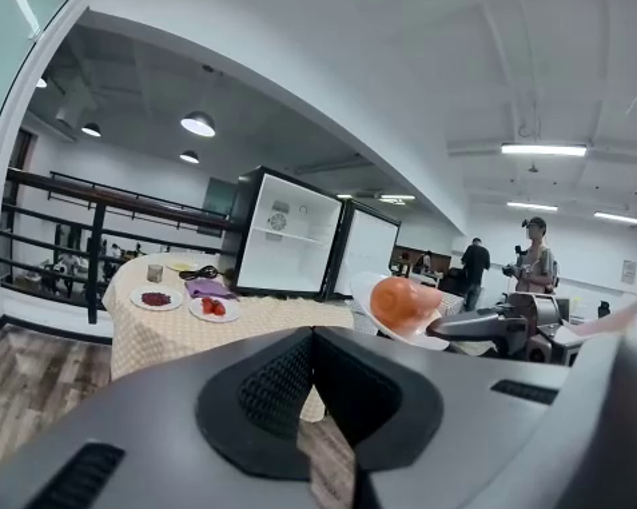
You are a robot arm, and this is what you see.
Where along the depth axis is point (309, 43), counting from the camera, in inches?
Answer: Depth: 47.8 in.
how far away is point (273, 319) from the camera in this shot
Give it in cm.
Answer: It's about 59.6 cm away.
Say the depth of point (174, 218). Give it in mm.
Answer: It's roughly 1108 mm from the lens.
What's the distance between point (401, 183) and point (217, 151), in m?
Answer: About 4.587 m apart.
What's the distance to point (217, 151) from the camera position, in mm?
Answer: About 4500 mm.
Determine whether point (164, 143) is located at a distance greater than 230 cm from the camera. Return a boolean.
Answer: true
